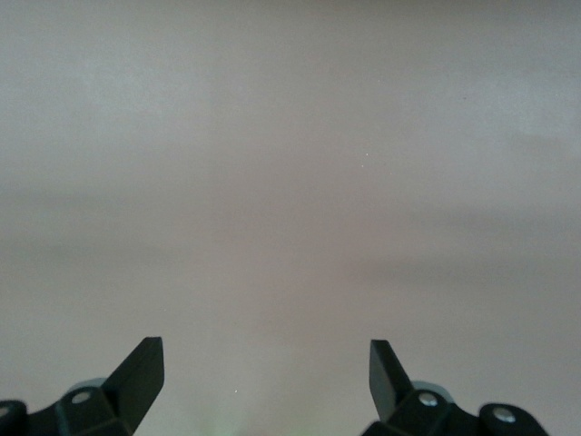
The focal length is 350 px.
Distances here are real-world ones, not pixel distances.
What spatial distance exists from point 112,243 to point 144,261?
0.062 metres

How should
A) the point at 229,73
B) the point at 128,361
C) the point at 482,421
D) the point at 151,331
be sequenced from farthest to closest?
the point at 151,331
the point at 229,73
the point at 128,361
the point at 482,421

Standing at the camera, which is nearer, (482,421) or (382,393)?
(482,421)

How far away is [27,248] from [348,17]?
648mm

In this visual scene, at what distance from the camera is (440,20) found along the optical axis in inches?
19.78

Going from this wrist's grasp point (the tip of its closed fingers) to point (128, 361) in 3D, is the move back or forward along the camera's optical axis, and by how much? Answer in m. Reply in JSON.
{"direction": "back", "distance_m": 0.037}

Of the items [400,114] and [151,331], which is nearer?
[400,114]

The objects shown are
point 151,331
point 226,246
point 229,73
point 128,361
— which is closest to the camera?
point 128,361

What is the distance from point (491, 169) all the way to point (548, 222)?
0.429ft

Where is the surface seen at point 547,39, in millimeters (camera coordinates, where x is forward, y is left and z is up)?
(503, -368, 260)

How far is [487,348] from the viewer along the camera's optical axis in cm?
61.0

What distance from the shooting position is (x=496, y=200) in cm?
55.5

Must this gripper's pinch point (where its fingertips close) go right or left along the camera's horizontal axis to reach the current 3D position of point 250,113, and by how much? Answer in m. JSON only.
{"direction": "left", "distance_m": 0.055}

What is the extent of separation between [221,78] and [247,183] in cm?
16.3

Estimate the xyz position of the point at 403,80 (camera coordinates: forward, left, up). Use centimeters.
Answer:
(52.3, -16.6, 20.8)

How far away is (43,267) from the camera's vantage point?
2.007 ft

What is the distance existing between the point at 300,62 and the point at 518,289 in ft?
1.682

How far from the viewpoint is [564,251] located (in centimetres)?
56.8

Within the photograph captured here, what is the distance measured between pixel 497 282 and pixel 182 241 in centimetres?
53.1

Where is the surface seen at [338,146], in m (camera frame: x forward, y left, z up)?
(0.548, -0.071, 0.113)

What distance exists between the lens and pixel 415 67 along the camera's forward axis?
0.518m

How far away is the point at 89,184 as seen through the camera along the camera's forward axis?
576mm

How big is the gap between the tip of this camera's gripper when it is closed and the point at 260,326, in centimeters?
47.7

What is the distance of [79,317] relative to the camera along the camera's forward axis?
63.0 centimetres

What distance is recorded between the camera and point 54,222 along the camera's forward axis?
59.3 cm

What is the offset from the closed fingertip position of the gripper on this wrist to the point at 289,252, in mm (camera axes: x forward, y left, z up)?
(424, -5, 5)

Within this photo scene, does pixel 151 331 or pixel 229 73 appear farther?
pixel 151 331
